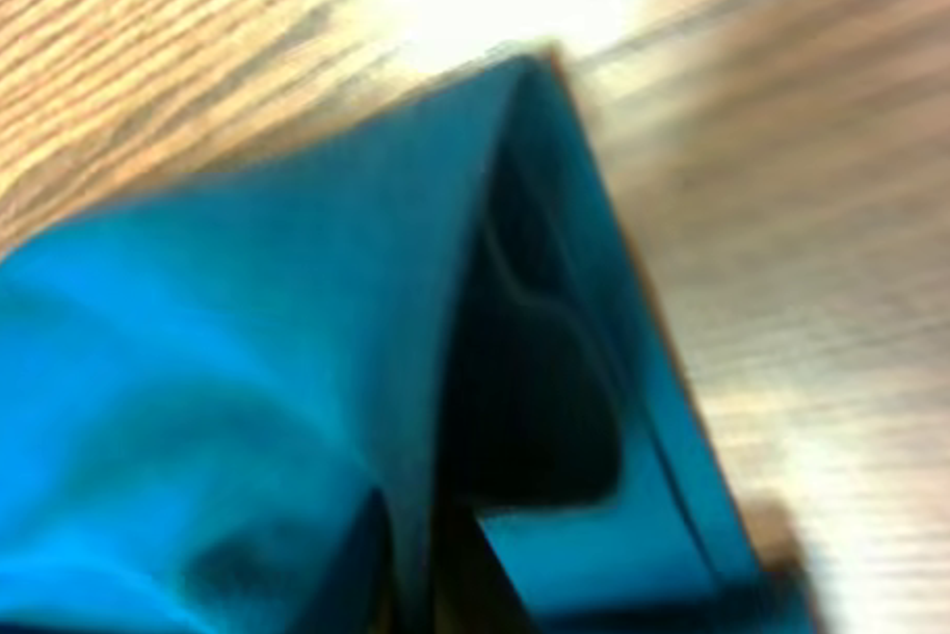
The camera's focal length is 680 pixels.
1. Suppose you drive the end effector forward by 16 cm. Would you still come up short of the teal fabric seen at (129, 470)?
No
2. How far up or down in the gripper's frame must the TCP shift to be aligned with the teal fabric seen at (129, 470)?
8.0 cm down
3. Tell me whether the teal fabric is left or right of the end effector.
Left
